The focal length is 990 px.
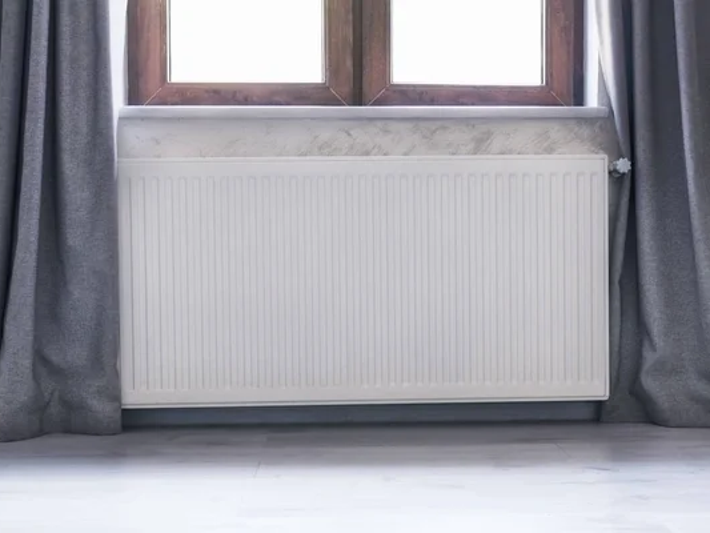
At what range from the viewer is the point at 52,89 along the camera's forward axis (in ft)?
7.57

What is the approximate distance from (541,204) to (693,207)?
357mm

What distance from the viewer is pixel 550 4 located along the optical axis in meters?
2.61

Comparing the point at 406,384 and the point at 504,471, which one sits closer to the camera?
the point at 504,471

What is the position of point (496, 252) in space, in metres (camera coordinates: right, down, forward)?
(0.34, -0.03, 2.39)

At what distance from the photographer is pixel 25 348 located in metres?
2.26

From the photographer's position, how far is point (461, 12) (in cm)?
263

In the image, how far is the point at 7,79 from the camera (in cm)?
226

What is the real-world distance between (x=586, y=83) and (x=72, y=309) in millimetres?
1423

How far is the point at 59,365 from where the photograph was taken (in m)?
2.33

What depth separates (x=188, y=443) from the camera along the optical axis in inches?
88.5

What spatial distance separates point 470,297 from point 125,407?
2.84 ft

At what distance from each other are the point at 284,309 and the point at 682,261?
3.20 feet

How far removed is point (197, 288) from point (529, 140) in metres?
0.90

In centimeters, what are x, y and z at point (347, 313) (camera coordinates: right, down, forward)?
(-2, 11, 237)

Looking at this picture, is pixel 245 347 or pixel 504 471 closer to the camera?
pixel 504 471

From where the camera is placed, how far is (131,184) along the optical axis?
2332 millimetres

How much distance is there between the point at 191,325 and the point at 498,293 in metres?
0.74

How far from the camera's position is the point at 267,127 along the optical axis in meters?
2.45

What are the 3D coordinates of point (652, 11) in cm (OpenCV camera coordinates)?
(72, -62, 240)
